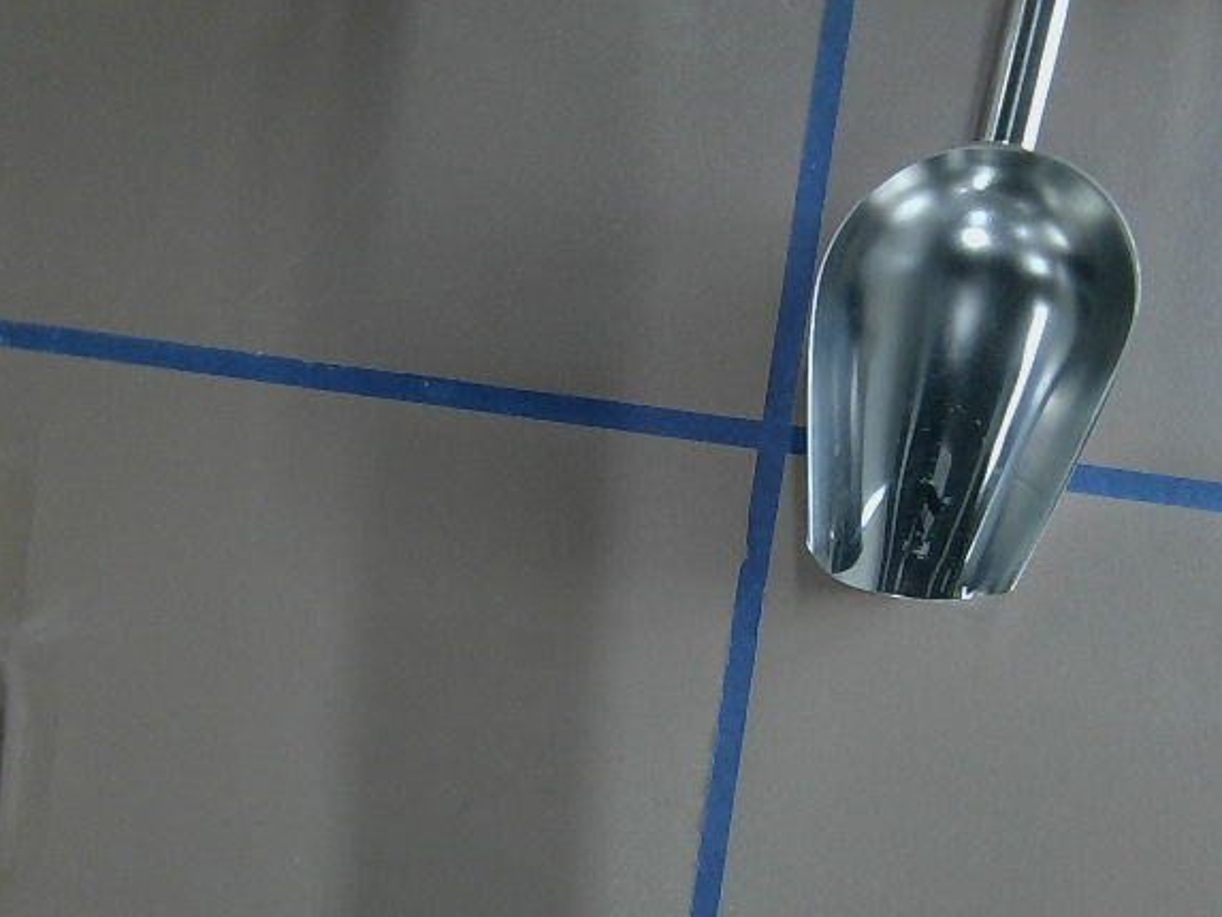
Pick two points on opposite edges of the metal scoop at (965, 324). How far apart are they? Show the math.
Actual size ≈ 19.3 cm
Edge pixels: (873, 592), (1059, 54)
Apparent size = √((1059 − 873)² + (592 − 54)²) = 569 px
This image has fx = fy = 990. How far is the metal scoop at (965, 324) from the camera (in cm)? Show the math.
Depth = focal length × actual size / apparent size = 990 × 19.3 / 569 = 33.6 cm
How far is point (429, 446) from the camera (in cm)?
35.5
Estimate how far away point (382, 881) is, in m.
0.36
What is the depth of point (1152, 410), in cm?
33.8
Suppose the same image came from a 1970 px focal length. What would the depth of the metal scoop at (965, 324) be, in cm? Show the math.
Depth = focal length × actual size / apparent size = 1970 × 19.3 / 569 = 66.8 cm
